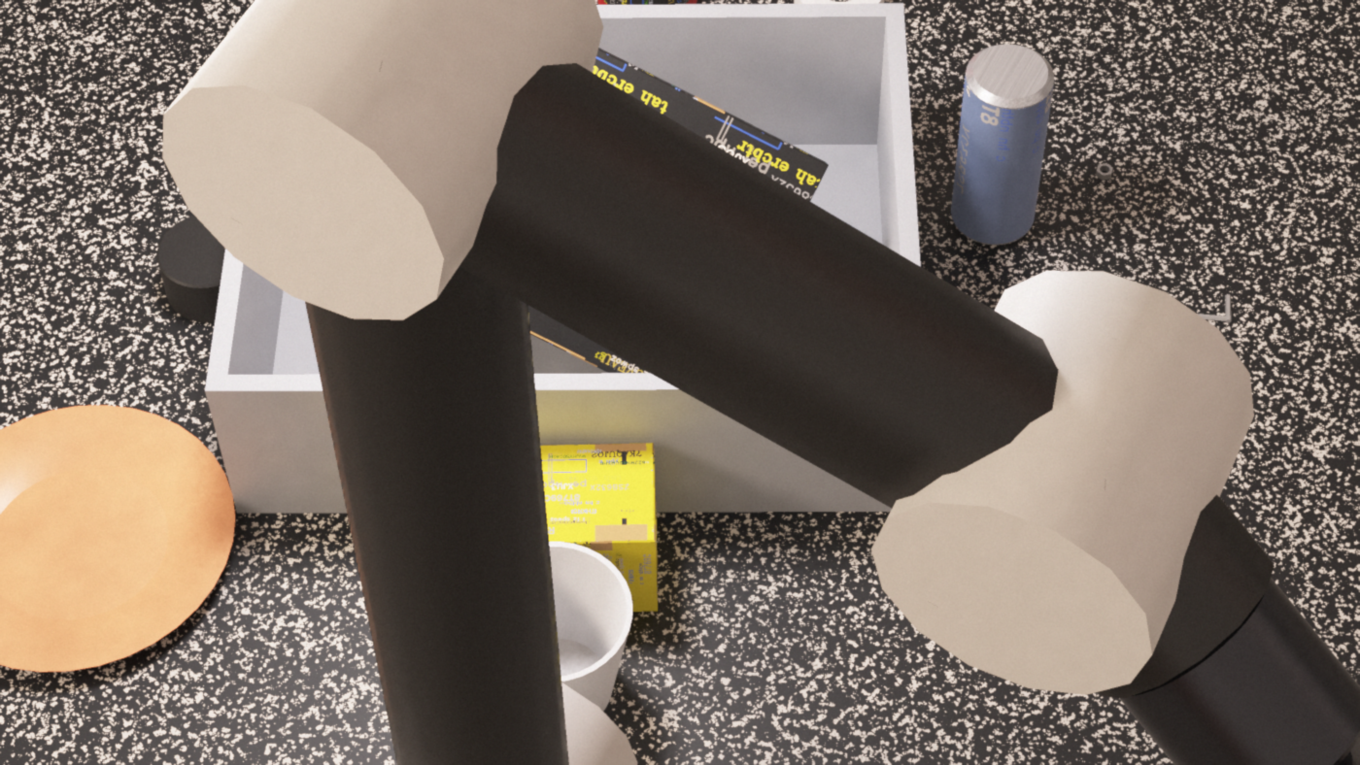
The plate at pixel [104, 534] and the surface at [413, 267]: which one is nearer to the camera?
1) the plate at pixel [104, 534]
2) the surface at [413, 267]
2

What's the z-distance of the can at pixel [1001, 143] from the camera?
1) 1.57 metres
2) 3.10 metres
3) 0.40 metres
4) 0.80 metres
1

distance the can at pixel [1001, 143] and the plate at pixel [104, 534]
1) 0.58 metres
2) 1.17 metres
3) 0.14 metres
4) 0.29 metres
1

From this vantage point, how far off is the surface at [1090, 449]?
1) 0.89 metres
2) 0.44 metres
1

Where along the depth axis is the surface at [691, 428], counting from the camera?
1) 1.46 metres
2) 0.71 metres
1

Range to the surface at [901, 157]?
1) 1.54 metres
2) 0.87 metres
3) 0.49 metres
1

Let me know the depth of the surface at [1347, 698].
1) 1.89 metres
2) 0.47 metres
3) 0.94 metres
3

